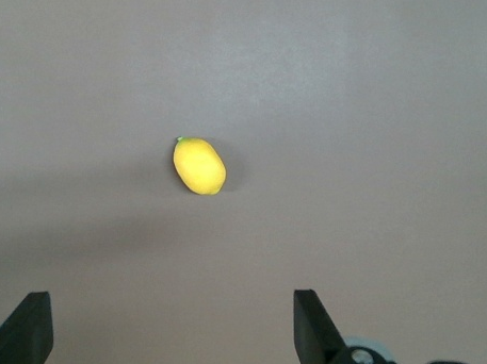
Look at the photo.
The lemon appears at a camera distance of 56.7 cm.
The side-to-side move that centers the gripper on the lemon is 1.6 cm right.
